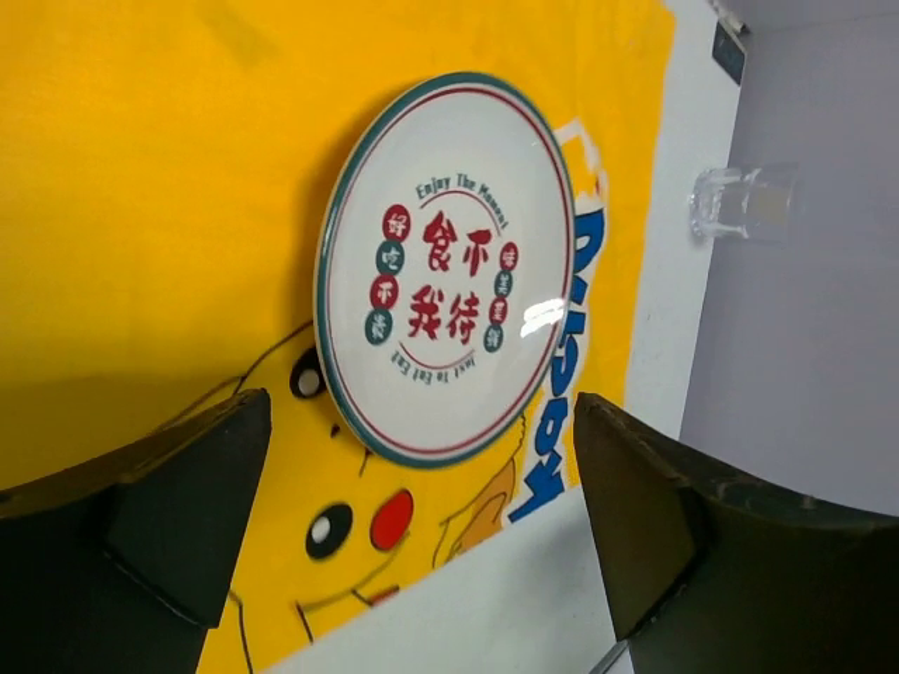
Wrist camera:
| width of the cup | 9.0 cm. |
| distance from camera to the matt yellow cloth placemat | 18.5 cm. |
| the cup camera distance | 53.4 cm. |
